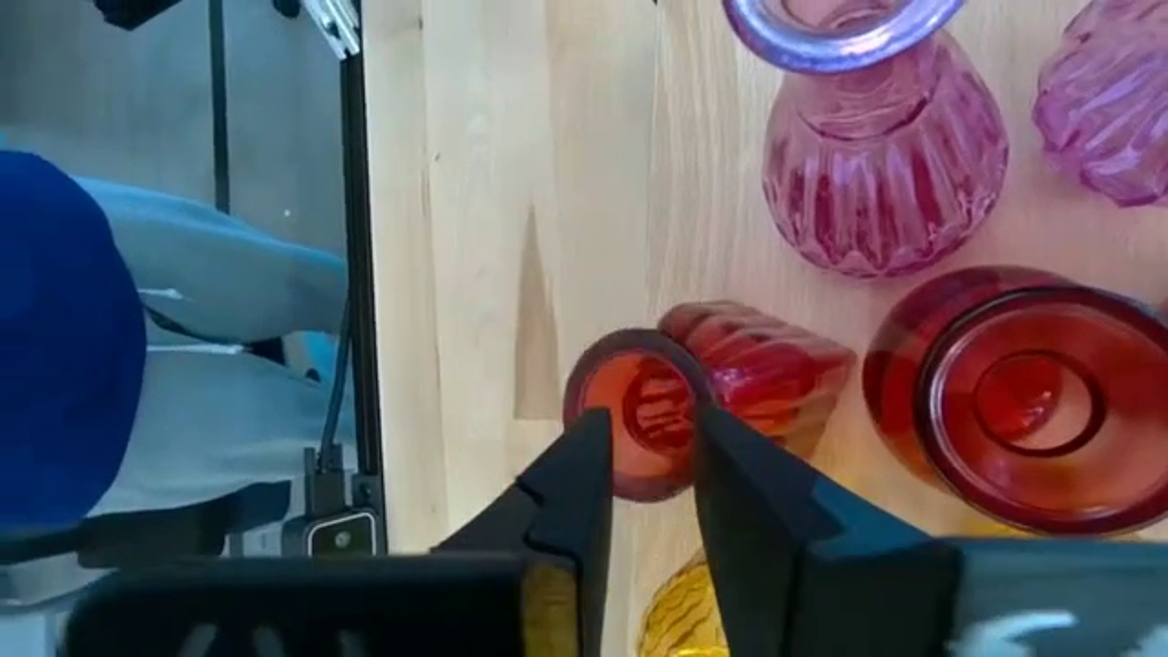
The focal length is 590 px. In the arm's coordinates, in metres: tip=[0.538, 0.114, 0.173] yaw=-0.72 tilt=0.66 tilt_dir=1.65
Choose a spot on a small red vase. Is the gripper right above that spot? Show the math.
Small red vase: pixel (703, 387)
Spot straight below the gripper: (675, 425)
Error right in the image ≈ 0.006 m
Error up in the image ≈ 0.008 m
Image right, in the arm's axes = (cos(yaw), sin(yaw)) = (cos(-0.72), sin(-0.72)) = (0.752, -0.659)
Image up, in the arm's axes = (-sin(yaw), cos(yaw)) = (0.659, 0.752)
Move = error right · image right + error up · image up = 0.006 · (0.752, -0.659) + 0.008 · (0.659, 0.752) = (0.010, 0.002) m
New position = tip + move = (0.538, 0.114) + (0.010, 0.002) = (0.548, 0.116) m
Length of the move = √(0.010² + 0.002²) = 0.010 m
Lined up (within 0.02 m)? 0.010 < 0.02, so yes
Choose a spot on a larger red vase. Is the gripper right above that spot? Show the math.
Larger red vase: pixel (1026, 400)
Spot straight below the gripper: (675, 425)
Error right in the image ≈ 0.061 m
Error up in the image ≈ 0.006 m
Image right, in the arm's axes = (cos(yaw), sin(yaw)) = (cos(-0.72), sin(-0.72)) = (0.752, -0.659)
Image up, in the arm's axes = (-sin(yaw), cos(yaw)) = (0.659, 0.752)
Move = error right · image right + error up · image up = 0.061 · (0.752, -0.659) + 0.006 · (0.659, 0.752) = (0.050, -0.036) m
New position = tip + move = (0.538, 0.114) + (0.050, -0.036) = (0.588, 0.078) m
Length of the move = √(0.050² + (-0.036)²) = 0.062 m
Lined up (within 0.02 m)? 0.062 ≥ 0.02, so no
